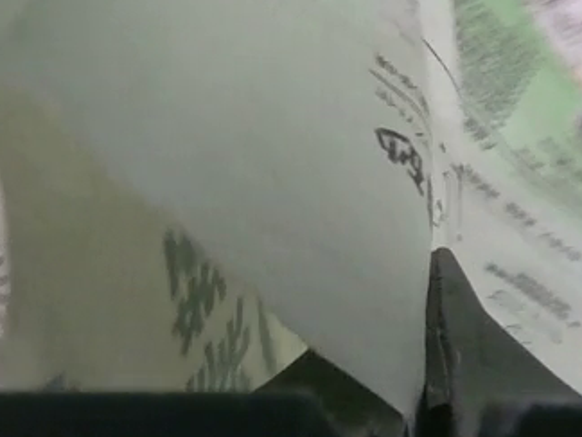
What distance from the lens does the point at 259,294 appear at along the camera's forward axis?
106mm

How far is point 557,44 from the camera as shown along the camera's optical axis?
354 millimetres

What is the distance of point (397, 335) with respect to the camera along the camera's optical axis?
9.7 centimetres

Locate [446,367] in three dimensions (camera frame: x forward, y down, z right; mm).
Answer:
(87, 17, 18)

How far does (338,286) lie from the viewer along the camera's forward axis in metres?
0.101

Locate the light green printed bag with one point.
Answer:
(198, 89)

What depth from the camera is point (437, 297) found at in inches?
4.40

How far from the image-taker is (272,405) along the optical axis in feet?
0.117

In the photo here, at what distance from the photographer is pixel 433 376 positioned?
8.4cm

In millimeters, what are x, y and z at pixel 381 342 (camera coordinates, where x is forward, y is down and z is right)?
(96, 15, 11)

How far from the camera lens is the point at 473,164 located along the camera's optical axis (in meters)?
0.237
